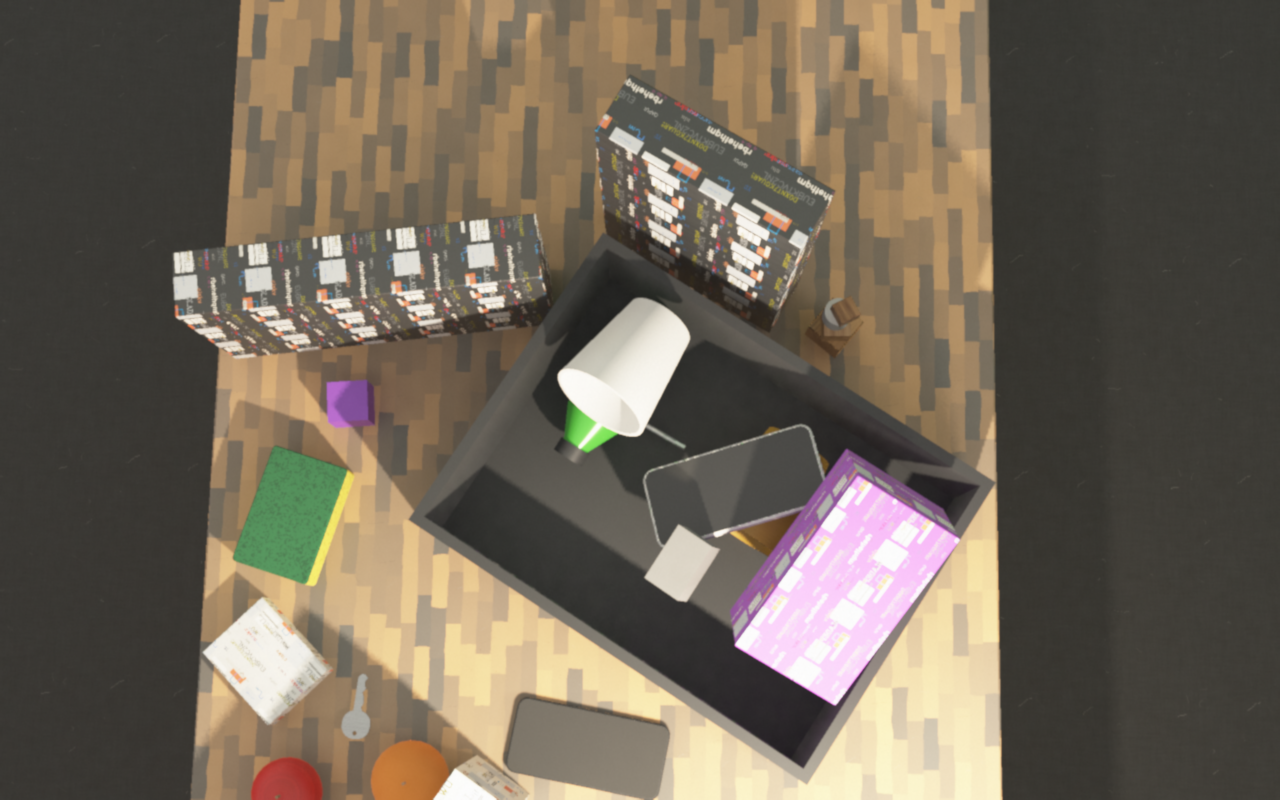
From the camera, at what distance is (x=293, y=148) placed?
4.897 feet

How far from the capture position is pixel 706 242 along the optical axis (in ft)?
4.21

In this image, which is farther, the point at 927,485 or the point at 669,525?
the point at 927,485

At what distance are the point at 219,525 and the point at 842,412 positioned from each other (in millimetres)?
582

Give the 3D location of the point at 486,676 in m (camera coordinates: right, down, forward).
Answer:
(-0.140, 0.252, 1.413)

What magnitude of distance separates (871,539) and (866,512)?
0.077 ft

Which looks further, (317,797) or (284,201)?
(284,201)

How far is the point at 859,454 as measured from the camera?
1439 mm

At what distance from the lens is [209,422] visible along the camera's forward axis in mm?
2341

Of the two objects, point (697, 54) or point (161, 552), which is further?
point (161, 552)

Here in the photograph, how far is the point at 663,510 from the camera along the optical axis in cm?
135.4

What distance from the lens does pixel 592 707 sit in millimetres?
1408

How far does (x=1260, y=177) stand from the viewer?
7.840ft

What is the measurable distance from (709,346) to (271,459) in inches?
16.36

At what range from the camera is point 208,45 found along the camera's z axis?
243.5cm

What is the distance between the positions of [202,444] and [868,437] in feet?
4.15

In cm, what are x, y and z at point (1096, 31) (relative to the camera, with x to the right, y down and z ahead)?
(71.5, -57.7, 242.8)
